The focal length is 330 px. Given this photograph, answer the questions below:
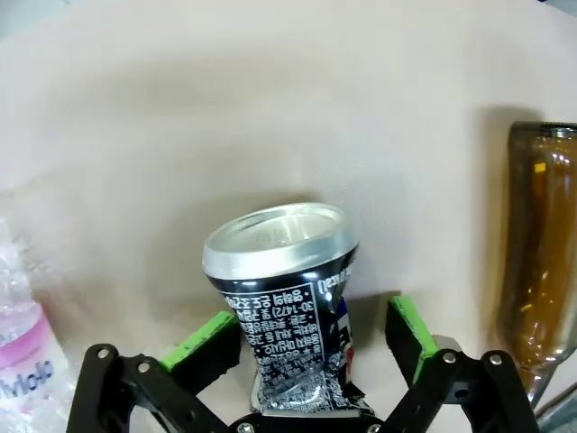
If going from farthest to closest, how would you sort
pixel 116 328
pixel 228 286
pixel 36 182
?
pixel 116 328 → pixel 36 182 → pixel 228 286

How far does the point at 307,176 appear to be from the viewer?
124 millimetres

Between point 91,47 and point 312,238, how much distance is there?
0.115m

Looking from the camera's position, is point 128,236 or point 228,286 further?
point 128,236

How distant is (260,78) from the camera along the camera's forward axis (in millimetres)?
113

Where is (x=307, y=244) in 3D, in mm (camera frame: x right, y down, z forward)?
(5, 6, 88)

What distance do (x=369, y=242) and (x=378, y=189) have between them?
0.072ft

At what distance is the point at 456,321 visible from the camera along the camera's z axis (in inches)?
5.87

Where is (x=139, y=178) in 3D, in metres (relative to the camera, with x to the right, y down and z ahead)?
(-0.058, -0.017, 0.118)

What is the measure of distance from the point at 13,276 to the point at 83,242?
2.11 inches

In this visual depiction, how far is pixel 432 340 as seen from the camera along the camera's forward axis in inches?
4.06

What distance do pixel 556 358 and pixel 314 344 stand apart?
0.136 m

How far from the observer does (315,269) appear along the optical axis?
8.8cm

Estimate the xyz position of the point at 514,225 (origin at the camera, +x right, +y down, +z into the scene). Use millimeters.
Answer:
(108, 2, 131)

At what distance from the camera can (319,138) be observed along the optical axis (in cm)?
12.1

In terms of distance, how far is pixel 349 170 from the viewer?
0.125 meters

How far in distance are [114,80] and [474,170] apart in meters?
0.156

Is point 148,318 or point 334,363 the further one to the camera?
point 148,318

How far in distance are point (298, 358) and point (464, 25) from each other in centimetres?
15.2

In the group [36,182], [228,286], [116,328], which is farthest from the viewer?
[116,328]

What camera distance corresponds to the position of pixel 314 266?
88 mm

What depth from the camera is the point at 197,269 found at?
129 mm

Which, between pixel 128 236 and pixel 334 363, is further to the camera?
pixel 128 236
